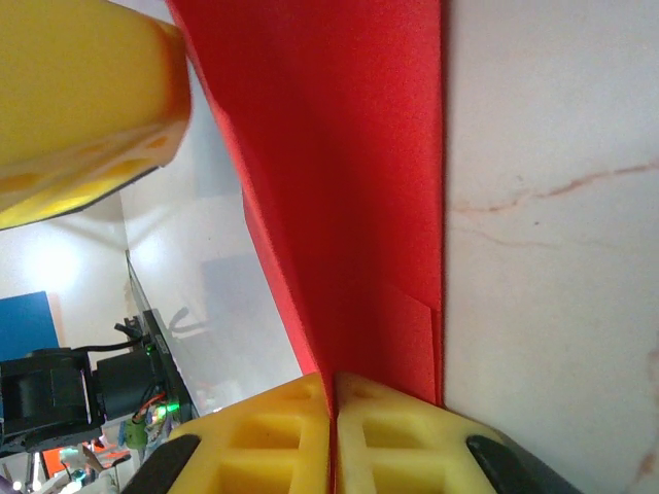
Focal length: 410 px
Q: Measure the straight-line distance from the point at (x=238, y=367) to the point at (x=509, y=369). I need it in millimeters.
A: 159
Q: What's the depth of the point at (x=405, y=92) in this frame? I need it in millimeters.
A: 66
Q: Is the point at (x=376, y=290) more distant from the camera than 110 mm? Yes or no?
A: No
Q: Which one is deeper in the image, the point at (x=238, y=367) or the point at (x=262, y=436)?
A: point at (x=238, y=367)
Q: Compute the depth of the point at (x=257, y=125) in camera coordinates. I need it in millimeters.
A: 93
Q: How much distance separates the camera from the point at (x=509, y=369)? I need it in millimeters.
A: 62
Q: How much distance separates the camera from the point at (x=516, y=344)? I need it in millimeters.
A: 61
Q: The point at (x=376, y=290) is how far from the point at (x=516, y=344)? I need it in millimeters.
A: 29
